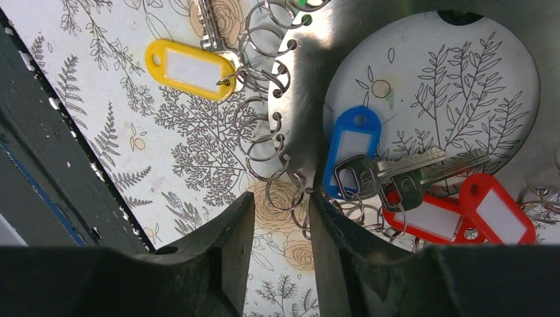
- width across the yellow tag located at column 185, row 67: 2.2 cm
- the yellow tag located at column 185, row 67 span: 4.9 cm
- the bare silver key located at column 212, row 44 depth (from camera): 13.3 cm
